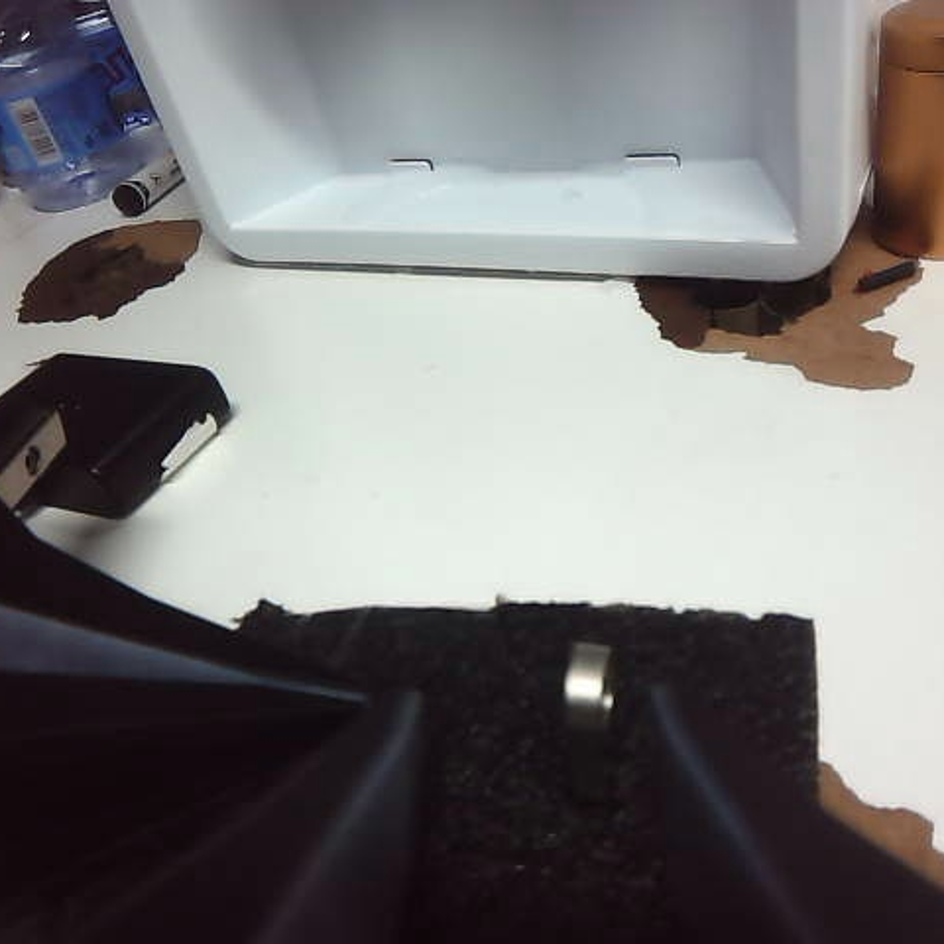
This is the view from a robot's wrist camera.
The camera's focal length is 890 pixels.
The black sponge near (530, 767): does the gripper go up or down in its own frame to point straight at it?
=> It's down.
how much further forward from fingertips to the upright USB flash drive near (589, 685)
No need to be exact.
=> It's 0.02 m.
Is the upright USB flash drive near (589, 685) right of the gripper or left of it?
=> Should be right.
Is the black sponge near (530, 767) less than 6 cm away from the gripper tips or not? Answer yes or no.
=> yes
